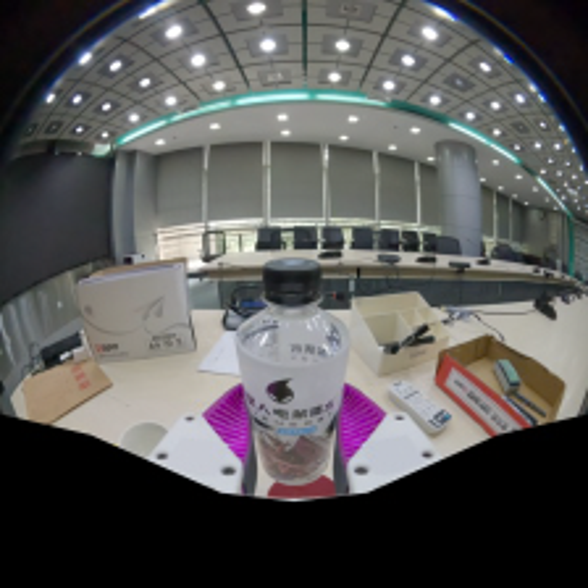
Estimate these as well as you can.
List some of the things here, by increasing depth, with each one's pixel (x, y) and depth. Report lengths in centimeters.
1. white cup: [140, 439]; 19.3 cm
2. white remote control: [429, 416]; 28.1 cm
3. white cardboard box: [137, 313]; 44.8 cm
4. white paper sheet: [221, 358]; 51.4 cm
5. white storage box: [376, 321]; 53.7 cm
6. black office chair: [447, 245]; 296.5 cm
7. black office chair: [266, 237]; 448.6 cm
8. black office chair: [305, 237]; 473.7 cm
9. black office chair: [360, 237]; 503.8 cm
10. black office chair: [332, 237]; 506.9 cm
11. black office chair: [389, 237]; 530.1 cm
12. black office chair: [410, 237]; 545.9 cm
13. black office chair: [429, 242]; 546.1 cm

